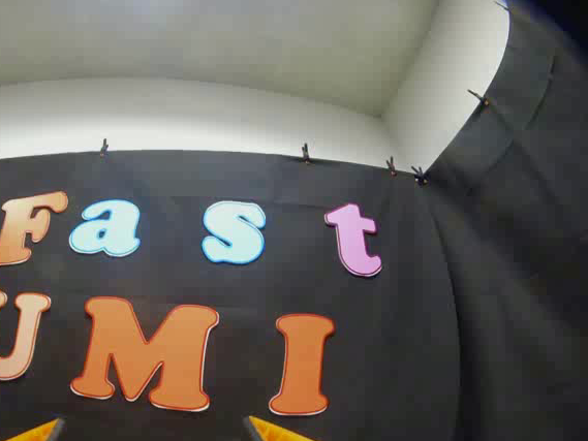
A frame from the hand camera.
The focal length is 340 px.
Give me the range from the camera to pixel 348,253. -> Roughly 42.1 inches.
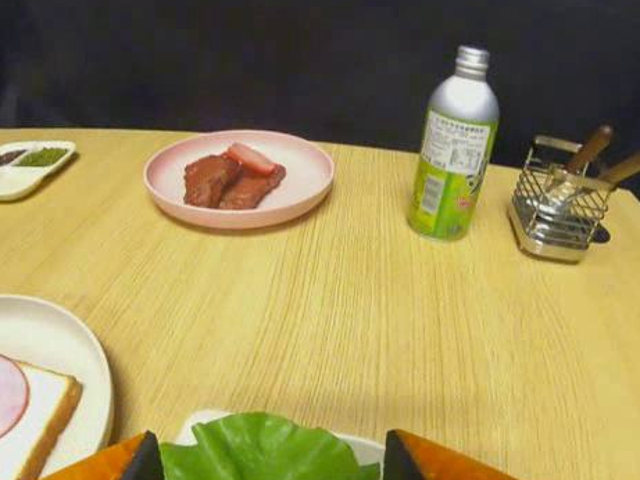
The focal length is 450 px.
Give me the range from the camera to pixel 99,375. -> Roughly 9.5 inches.
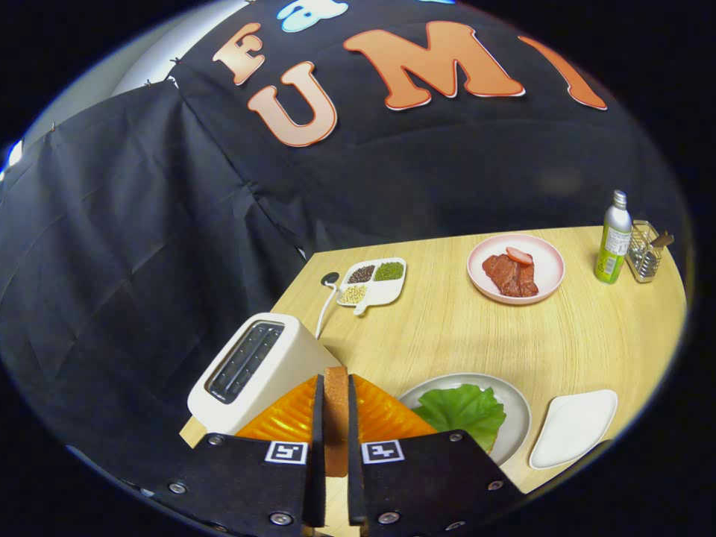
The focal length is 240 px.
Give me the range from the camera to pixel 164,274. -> Roughly 28.3 inches.
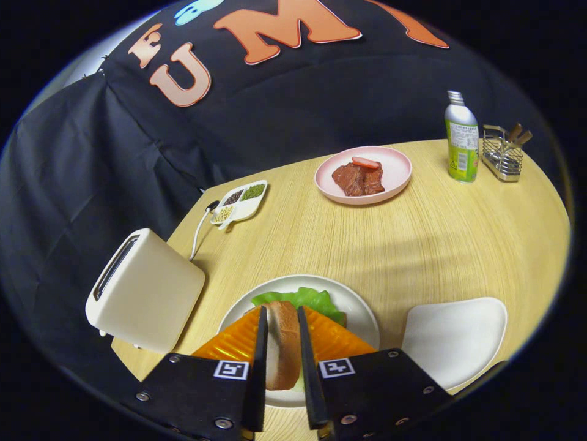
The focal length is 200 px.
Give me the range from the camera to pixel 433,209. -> Roughly 10.6 inches.
